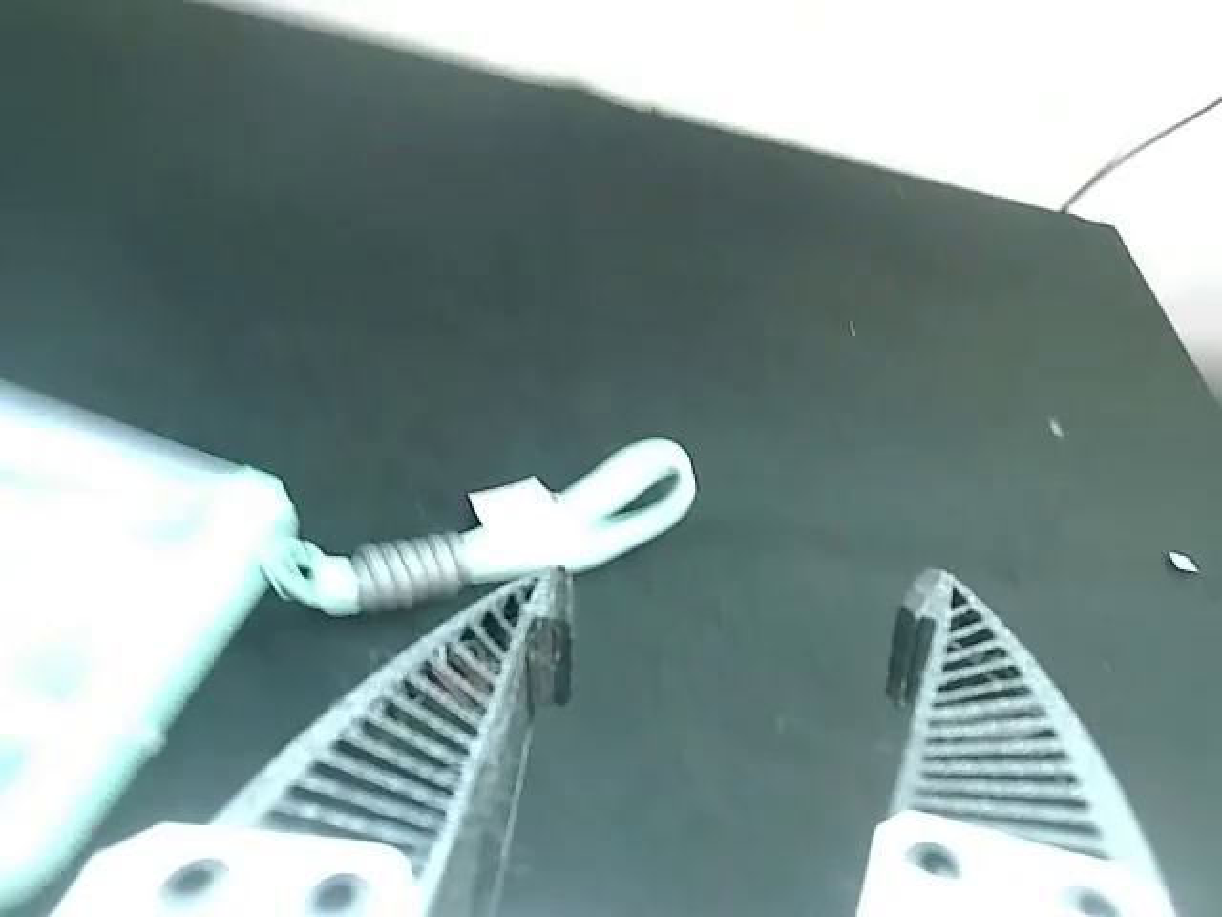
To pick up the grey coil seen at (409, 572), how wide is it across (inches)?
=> About 0.9in across.
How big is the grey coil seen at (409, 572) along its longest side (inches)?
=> close to 1.3in
